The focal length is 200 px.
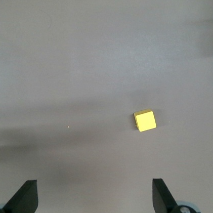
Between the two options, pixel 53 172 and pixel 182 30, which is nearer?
pixel 182 30

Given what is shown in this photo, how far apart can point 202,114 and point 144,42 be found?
0.277 m

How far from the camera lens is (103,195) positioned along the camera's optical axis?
2.078 feet

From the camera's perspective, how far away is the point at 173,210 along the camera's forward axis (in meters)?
0.109

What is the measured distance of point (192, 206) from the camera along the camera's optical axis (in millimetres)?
630

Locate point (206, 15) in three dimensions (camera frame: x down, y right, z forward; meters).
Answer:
(-0.257, 0.281, 0.552)

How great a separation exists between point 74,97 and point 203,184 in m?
0.497

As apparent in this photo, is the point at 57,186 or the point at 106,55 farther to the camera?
the point at 57,186

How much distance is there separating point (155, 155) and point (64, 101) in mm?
329

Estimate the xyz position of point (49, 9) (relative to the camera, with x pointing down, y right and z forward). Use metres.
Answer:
(-0.274, -0.162, 0.561)

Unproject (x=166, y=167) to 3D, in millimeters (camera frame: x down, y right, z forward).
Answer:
(194, 192, 615)

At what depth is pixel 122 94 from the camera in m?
0.589

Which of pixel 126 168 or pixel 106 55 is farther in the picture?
pixel 126 168

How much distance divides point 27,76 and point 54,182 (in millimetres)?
348

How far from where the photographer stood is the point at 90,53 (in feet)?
1.884

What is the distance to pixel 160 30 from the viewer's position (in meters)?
0.561

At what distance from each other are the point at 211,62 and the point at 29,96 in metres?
0.552

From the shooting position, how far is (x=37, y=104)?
0.599m

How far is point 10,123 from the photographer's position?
609mm

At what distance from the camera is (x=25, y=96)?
1.957 ft

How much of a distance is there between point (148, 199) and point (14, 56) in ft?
2.014
